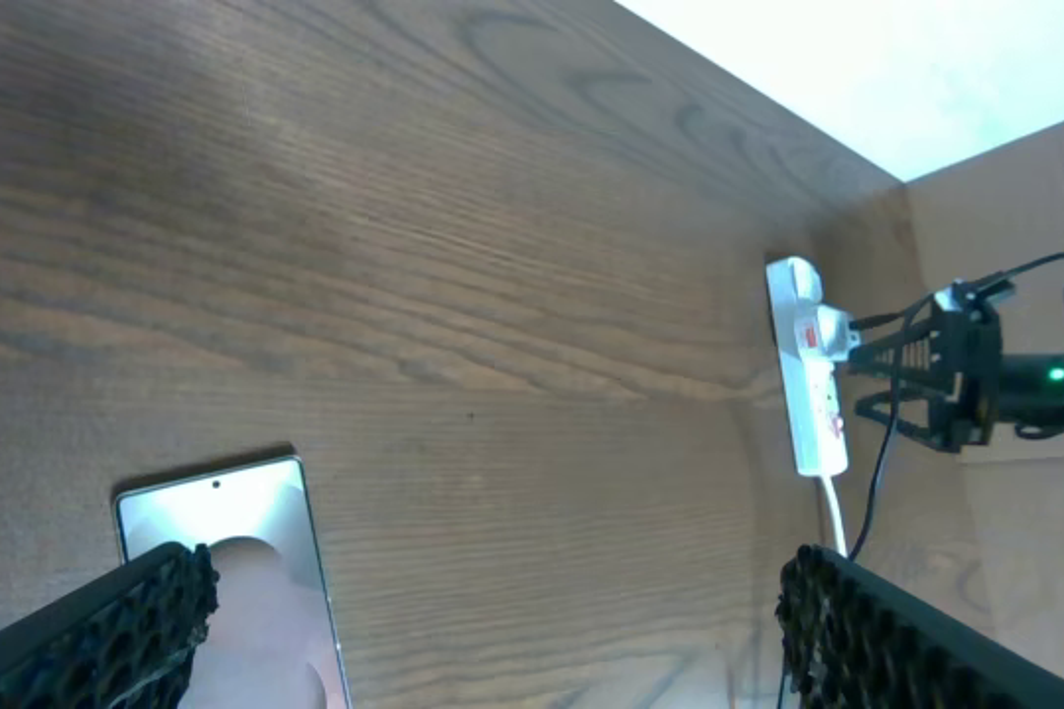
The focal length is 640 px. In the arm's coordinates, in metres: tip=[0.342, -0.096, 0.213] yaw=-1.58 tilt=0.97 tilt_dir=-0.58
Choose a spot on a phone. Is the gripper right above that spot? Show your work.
Phone: pixel (233, 509)
Where the gripper would land: (160, 560)
Offset right in the picture ~ 0.024 m
Offset up in the picture ~ 0.021 m
Picture right, in the arm's axes = (cos(yaw), sin(yaw)) = (cos(-1.58), sin(-1.58)) = (-0.009, -1.000)
Picture up, in the arm's axes = (-sin(yaw), cos(yaw)) = (1.000, -0.009)
Move = offset right * picture right + offset up * picture up = 0.024 * (-0.009, -1.000) + 0.021 * (1.000, -0.009) = (0.021, -0.024) m
Target = tip + move = (0.342, -0.096) + (0.021, -0.024) = (0.363, -0.120) m
Distance to move = sqrt(0.021**2 + (-0.024)**2) = 0.032 m
Lined up (within 0.02 m)? 0.032 >= 0.02, so no
